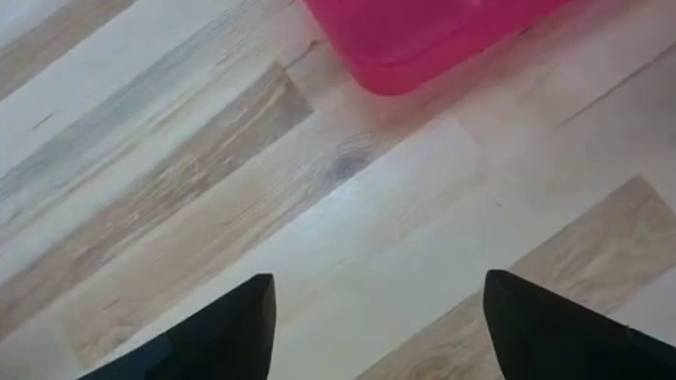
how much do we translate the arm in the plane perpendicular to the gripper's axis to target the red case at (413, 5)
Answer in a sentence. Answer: Shift 35mm right and 75mm up.
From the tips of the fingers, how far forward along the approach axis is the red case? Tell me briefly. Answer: Approx. 196mm.
